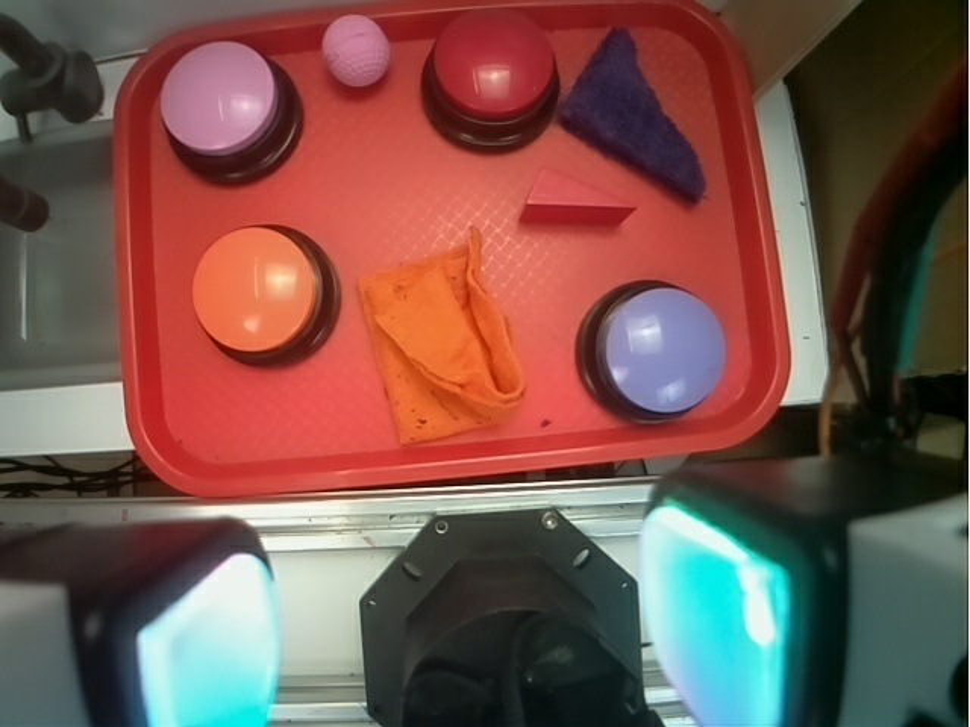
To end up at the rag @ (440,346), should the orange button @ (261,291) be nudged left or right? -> Right
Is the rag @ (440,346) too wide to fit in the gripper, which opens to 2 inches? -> Yes
